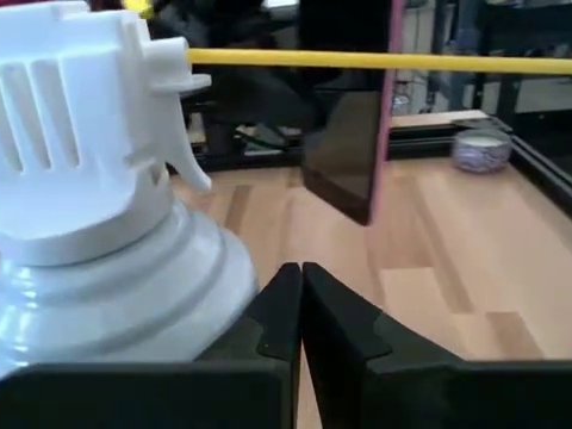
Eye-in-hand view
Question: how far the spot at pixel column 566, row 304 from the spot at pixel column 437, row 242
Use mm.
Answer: 106 millimeters

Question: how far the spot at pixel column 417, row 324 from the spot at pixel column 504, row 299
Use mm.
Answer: 72 millimeters

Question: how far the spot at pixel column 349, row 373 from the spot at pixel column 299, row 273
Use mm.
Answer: 33 millimeters

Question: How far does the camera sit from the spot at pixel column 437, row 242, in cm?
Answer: 36.4 centimeters

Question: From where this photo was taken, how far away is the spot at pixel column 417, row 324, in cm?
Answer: 28.2 centimeters

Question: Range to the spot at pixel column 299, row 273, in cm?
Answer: 9.5 centimeters

